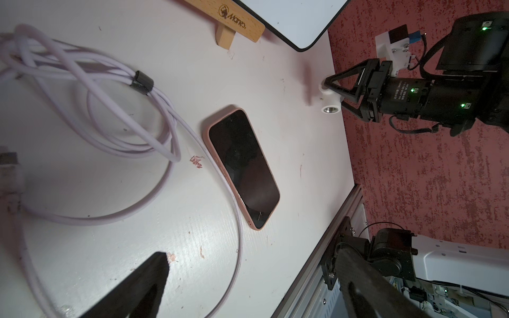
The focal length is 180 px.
Lining the jaws up with the wooden stand located at (238,23) requires a translation of 15 millimeters to the left and 122 millimeters up.
Distance from the fingertips to the motor label located at (403,93): 341 millimeters.
The forward distance from the fingertips along the tool axis to the fitting located at (329,105) is 332 millimeters.
To face the fitting located at (329,105) head-on, the hand should translate 167 millimeters to the right and 7 millimeters up.
